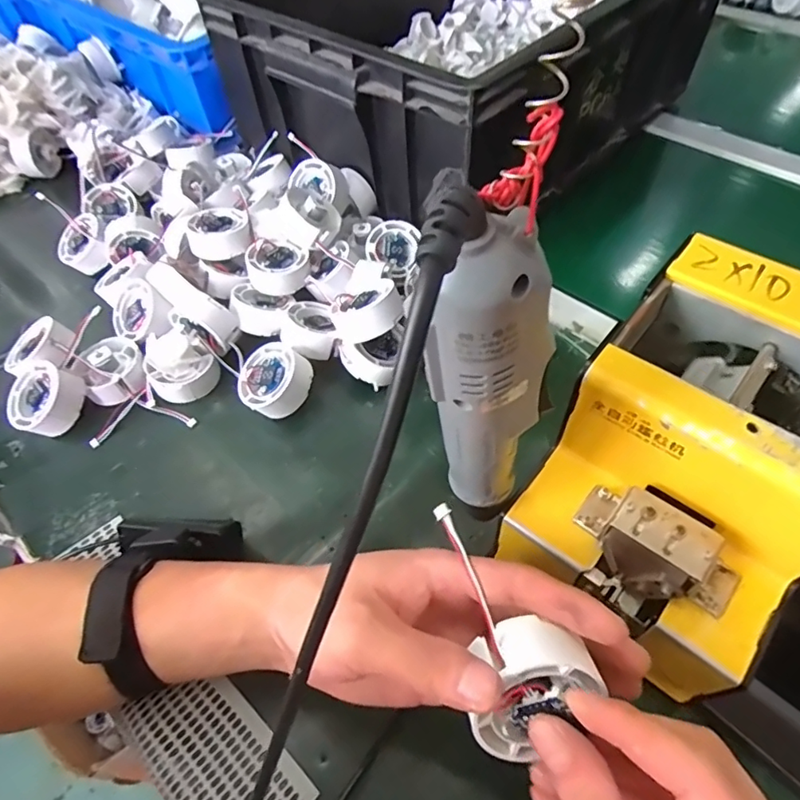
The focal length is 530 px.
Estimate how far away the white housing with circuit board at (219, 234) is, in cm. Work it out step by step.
Opposite edges: (186, 234), (252, 234)
Actual size ≈ 5.9 cm
Apparent size = 252 − 186 = 66 px
Depth = focal length × actual size ÷ apparent size = 530 × 5.9 ÷ 66 = 47.4 cm
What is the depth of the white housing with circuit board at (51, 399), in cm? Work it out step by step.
Opposite edges: (49, 362), (21, 431)
Actual size ≈ 5.8 cm
Apparent size = √((49 − 21)² + (431 − 362)²) = 74 px
Depth = focal length × actual size ÷ apparent size = 530 × 5.8 ÷ 74 = 41.5 cm
